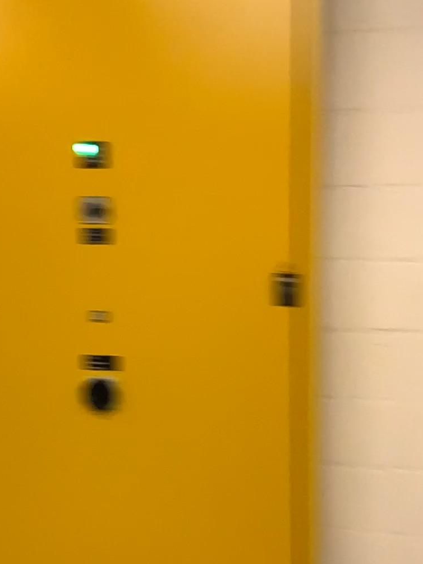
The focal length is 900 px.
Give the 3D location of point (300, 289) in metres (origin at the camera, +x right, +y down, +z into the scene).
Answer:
(0.19, 0.02, 1.91)

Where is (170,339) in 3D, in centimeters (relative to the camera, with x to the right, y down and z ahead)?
(-8, 11, 166)

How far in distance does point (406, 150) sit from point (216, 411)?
66cm

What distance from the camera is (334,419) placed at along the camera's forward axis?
1967mm

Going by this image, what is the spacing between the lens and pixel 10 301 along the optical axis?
169 centimetres

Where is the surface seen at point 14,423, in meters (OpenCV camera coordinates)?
(-0.39, 0.28, 1.73)

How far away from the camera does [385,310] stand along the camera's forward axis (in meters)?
1.92

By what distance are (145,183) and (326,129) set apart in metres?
0.46

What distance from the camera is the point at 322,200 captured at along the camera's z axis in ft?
6.25

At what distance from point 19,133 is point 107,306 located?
1.17 ft

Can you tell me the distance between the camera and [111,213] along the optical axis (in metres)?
1.64

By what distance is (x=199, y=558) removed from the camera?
1714 millimetres

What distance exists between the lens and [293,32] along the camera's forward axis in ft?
5.73

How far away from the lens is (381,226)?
1.90 meters

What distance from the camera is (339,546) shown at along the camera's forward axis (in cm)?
201
